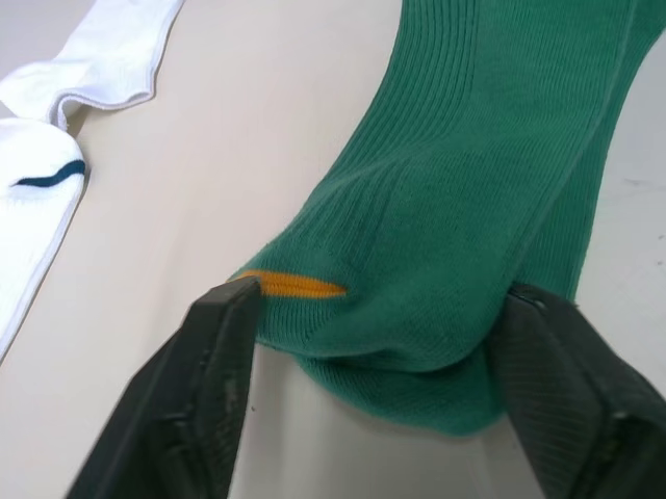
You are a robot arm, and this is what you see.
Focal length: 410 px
Relative to the camera, pixel [210, 357] sits at a depth of 2.4 inches.
From the lens, pixel [71, 29] is about 12.1 inches away.
The estimated distance from pixel [329, 323] to pixel [184, 159] is 5.4 inches.
